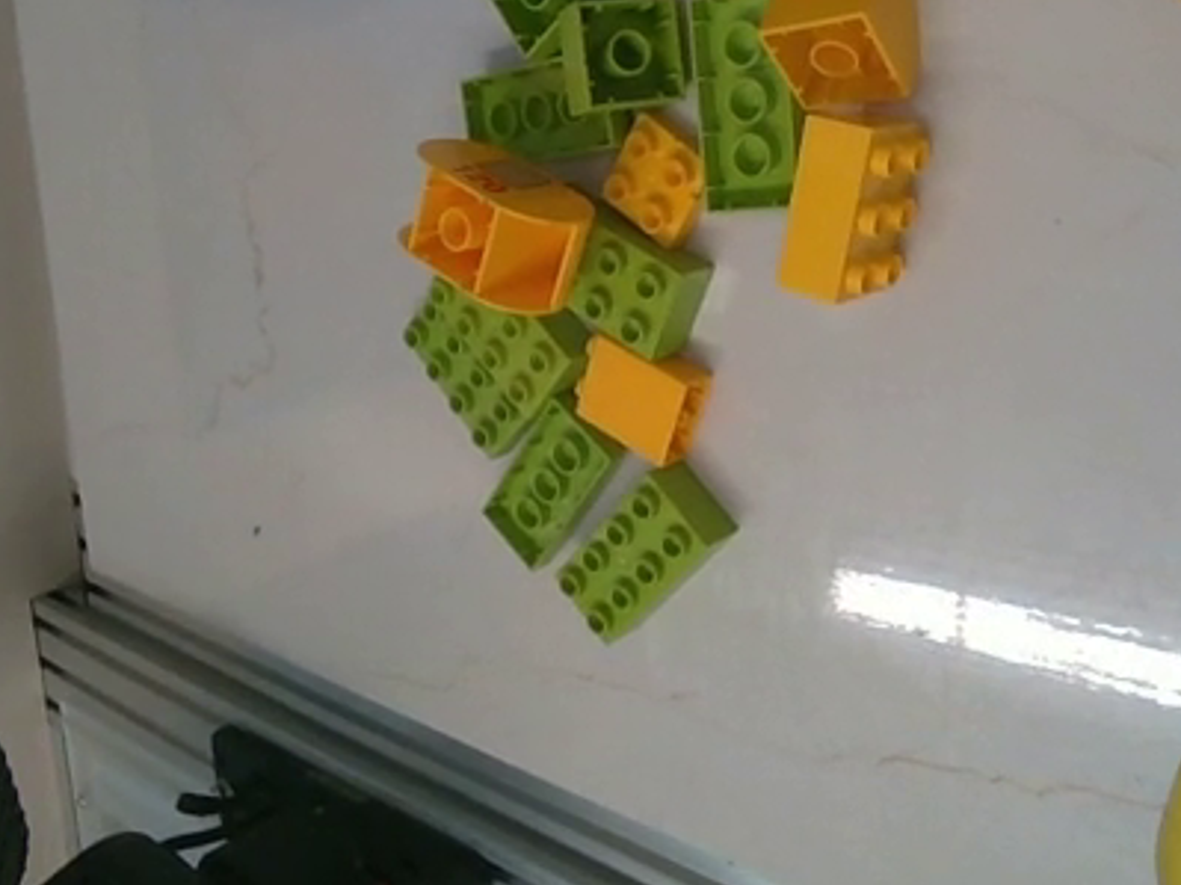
### If the items were numbered upward starting from the bottom of the picture, which of the orange lego located at <498, 226> or the orange-yellow brick located at <643, 404> gets the larger number?
The orange lego.

### Cropping in from just one edge, from which edge, bottom or top, would the lime green brick located at <670, 522> survive longer than the orange lego located at <498, 226>?
Top.

